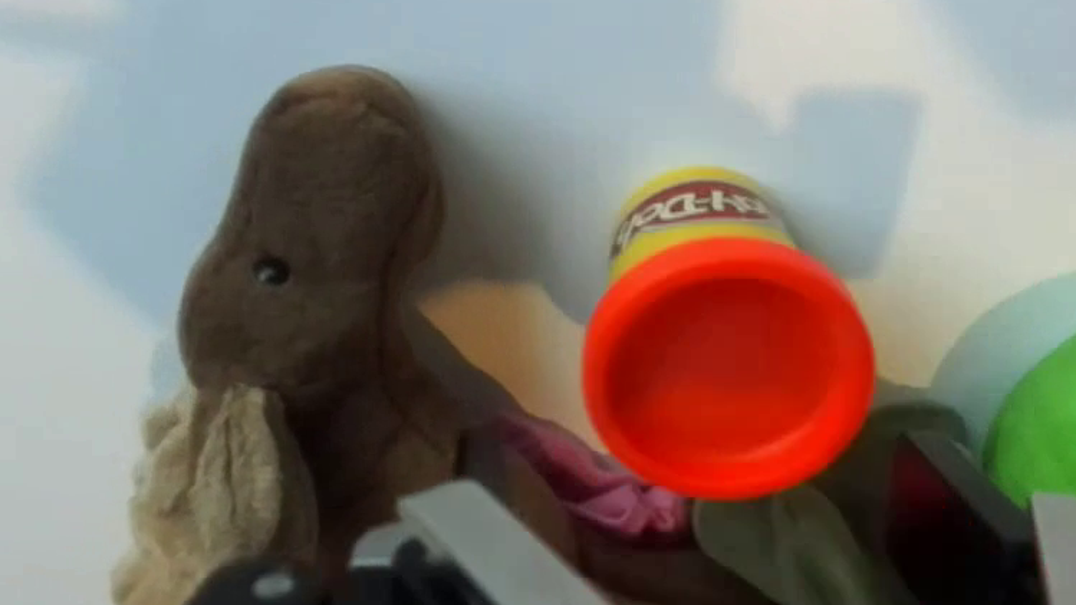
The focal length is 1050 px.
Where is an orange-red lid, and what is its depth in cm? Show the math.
Position in the image: (726, 345)
Edge pixels: (583, 368), (874, 368)
Apparent size = 874 - 583 = 291 px
Physical size ≈ 5.4 cm
Depth = focal length · physical size / apparent size = 1050 · 5.4 / 291 = 19.5 cm
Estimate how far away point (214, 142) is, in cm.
23.3
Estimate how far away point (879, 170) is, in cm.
22.1
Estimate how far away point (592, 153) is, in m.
0.226
